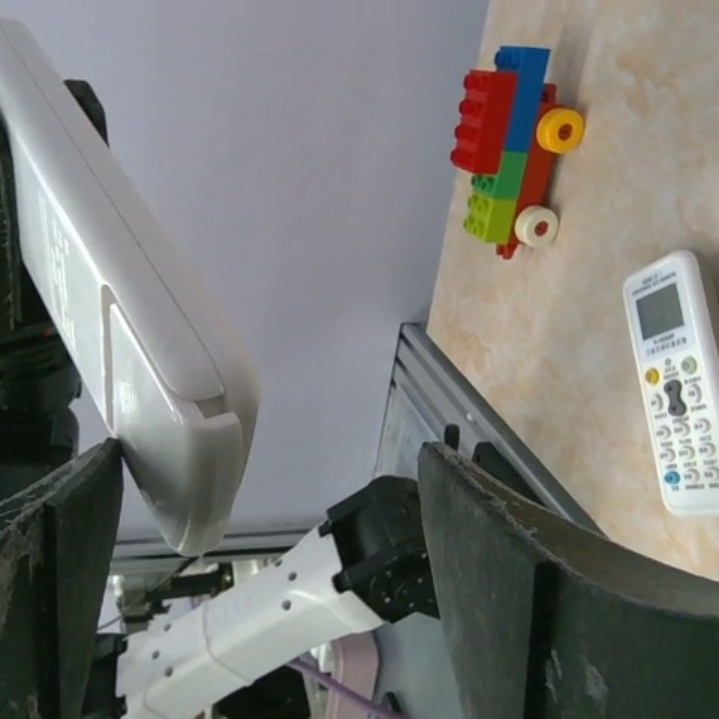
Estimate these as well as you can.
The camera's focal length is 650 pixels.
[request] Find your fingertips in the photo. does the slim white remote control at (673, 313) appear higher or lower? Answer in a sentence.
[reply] The slim white remote control at (673, 313) is higher in the photo.
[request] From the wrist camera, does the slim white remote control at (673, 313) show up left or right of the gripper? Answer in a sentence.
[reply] For alignment with the slim white remote control at (673, 313), the direction of travel is right.
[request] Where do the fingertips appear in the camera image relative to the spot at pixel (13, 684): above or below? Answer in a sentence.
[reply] The fingertips appear above the spot at pixel (13, 684) in the camera image.
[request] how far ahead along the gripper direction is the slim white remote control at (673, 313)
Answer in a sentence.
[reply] For the fingertips to be even with the slim white remote control at (673, 313), the arm must advance 5.8 inches.
